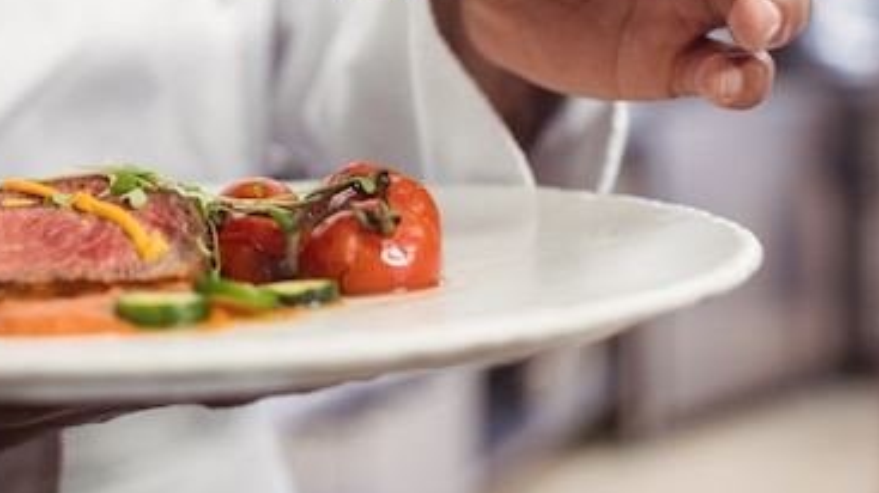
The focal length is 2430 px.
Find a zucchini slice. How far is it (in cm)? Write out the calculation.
Location: (161, 307)
Edge pixels: (116, 307), (207, 309)
Size in pixels = √((207 - 116)² + (309 - 307)²) = 91 px
True size ≈ 2.2 cm
Distance = focal length · true size / size in pixels = 2430 · 2.2 / 91 = 58.7 cm
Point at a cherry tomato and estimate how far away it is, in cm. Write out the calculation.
Location: (377, 238)
Edge pixels: (300, 250), (439, 226)
Size in pixels = √((439 - 300)² + (250 - 226)²) = 141 px
True size ≈ 3.8 cm
Distance = focal length · true size / size in pixels = 2430 · 3.8 / 141 = 65.5 cm
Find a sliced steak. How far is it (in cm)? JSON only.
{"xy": [49, 247], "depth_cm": 65.4}
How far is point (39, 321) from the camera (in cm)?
59.3
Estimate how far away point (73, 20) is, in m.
0.788
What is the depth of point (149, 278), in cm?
64.5
